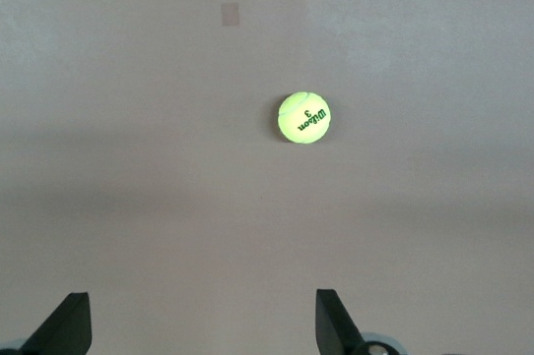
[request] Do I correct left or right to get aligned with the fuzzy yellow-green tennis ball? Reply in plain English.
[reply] Confirmed: right.
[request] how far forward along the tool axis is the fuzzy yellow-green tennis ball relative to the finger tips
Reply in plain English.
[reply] 326 mm forward.
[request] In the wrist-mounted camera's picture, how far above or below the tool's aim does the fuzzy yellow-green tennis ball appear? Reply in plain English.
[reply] Looks like 80 mm up.
